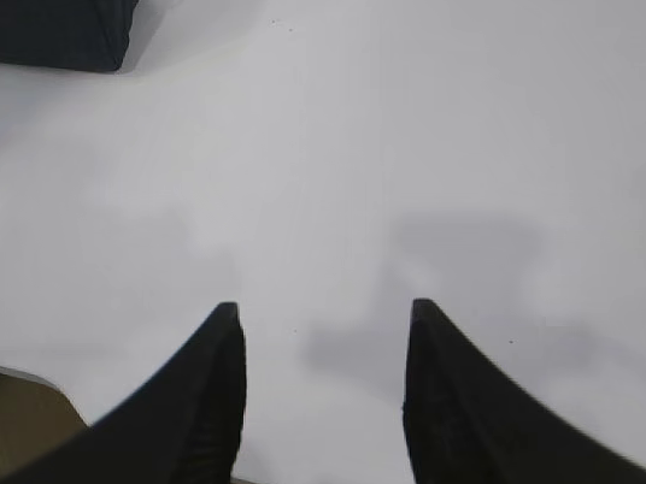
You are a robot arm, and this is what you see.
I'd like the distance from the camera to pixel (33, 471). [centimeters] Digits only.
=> 6.7
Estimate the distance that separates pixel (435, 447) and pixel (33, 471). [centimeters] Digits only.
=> 5.7
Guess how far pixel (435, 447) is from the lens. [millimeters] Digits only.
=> 94
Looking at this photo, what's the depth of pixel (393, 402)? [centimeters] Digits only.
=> 35.1
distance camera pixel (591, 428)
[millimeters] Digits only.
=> 349
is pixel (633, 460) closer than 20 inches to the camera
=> yes
